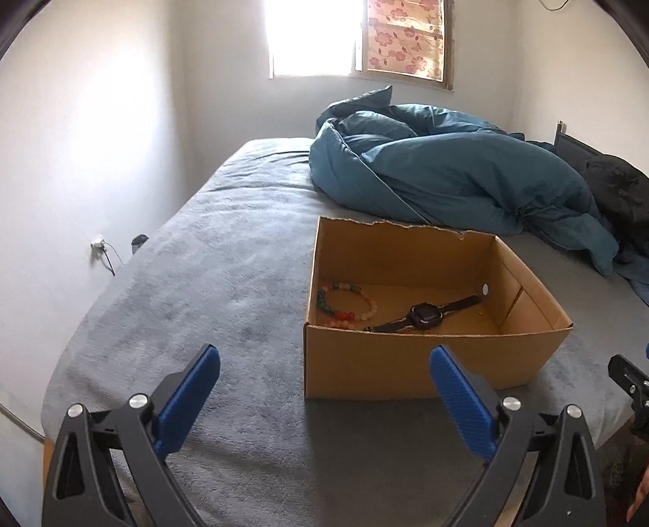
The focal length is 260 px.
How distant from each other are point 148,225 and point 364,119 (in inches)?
56.01

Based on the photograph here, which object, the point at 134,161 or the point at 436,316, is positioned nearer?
the point at 436,316

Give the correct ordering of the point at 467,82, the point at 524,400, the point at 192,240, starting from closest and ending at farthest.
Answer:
the point at 524,400, the point at 192,240, the point at 467,82

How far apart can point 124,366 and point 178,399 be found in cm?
27.8

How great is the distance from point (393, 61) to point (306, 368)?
216.6 centimetres

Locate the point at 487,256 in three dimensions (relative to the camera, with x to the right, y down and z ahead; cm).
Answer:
(27.8, -1.6, 38.2)

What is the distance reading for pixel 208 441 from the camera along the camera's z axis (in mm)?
189

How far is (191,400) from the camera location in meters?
0.08

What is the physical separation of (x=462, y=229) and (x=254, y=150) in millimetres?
920

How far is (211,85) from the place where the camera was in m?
1.57

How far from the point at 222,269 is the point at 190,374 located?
1.170 feet

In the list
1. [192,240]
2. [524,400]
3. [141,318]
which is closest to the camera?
[524,400]

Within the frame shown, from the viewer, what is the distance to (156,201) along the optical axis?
4.782ft

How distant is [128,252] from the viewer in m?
1.20

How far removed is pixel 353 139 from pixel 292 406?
29.30 inches

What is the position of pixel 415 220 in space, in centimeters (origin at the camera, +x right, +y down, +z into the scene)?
(23.3, -11.2, 63.6)

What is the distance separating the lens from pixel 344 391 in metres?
0.23

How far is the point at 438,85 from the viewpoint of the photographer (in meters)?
1.53

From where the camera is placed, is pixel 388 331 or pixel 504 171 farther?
pixel 504 171

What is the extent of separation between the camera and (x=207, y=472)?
16.4 cm

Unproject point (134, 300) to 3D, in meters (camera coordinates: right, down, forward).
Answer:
(-0.311, 0.056, 0.342)

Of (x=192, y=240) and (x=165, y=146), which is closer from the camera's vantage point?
(x=192, y=240)

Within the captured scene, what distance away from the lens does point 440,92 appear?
1.55m
